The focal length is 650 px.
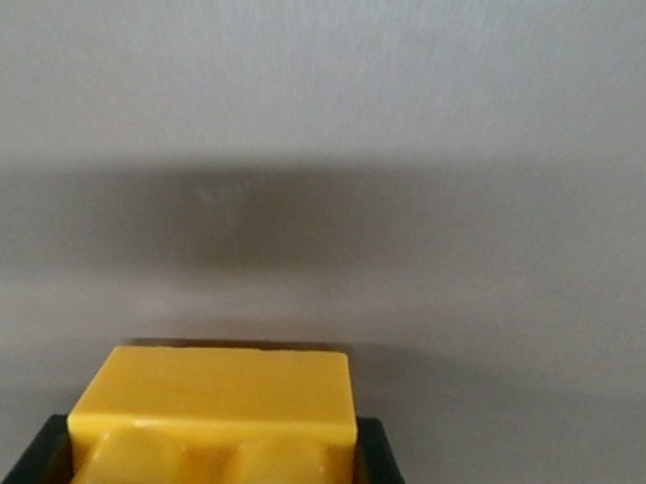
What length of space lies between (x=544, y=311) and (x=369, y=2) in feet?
0.315

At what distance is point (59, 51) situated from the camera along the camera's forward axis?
0.542ft

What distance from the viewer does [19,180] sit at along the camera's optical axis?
0.173m

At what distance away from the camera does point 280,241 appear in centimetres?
17.9

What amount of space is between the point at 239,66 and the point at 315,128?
26 millimetres

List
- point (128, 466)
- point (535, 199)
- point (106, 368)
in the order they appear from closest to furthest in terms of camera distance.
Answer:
point (128, 466) → point (106, 368) → point (535, 199)

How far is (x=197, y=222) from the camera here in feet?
0.581

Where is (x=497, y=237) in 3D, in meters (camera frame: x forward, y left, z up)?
(0.181, -0.046, 0.001)

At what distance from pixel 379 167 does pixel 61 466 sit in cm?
10.6

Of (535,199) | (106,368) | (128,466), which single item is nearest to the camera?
(128,466)

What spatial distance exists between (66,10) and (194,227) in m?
0.067

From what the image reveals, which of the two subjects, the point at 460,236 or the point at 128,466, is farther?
the point at 460,236

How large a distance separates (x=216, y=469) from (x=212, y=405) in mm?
13

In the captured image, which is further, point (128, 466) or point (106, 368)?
point (106, 368)

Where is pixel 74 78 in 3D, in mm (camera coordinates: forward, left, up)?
(167, 67, 44)

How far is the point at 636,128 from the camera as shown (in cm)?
17.6

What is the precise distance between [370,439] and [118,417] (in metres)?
0.055

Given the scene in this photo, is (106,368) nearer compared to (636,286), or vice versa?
(106,368)

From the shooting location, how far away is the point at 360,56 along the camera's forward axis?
0.169 m

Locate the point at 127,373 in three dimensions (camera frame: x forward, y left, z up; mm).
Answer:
(155, 47, -32)

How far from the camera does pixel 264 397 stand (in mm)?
149

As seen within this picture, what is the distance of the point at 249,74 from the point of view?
169 mm

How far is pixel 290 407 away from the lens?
14.4cm
